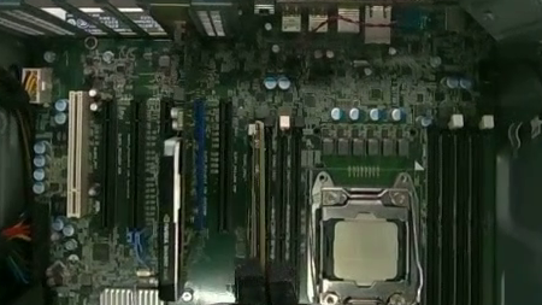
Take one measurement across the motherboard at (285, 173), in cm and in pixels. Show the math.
True size: about 31.7 cm
Edges: (34, 186), (492, 163)
Apparent size = sqrt((492 - 34)^2 + (186 - 163)^2) = 459 px
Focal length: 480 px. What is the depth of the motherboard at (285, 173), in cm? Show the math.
Distance from the camera = focal length * true size / apparent size = 480 * 31.7 / 459 = 33.2 cm
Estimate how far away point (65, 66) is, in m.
0.34
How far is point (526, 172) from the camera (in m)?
0.30
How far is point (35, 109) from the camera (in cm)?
33.4
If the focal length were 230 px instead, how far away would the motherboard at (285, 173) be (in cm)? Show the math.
Distance from the camera = focal length * true size / apparent size = 230 * 31.7 / 459 = 15.9 cm
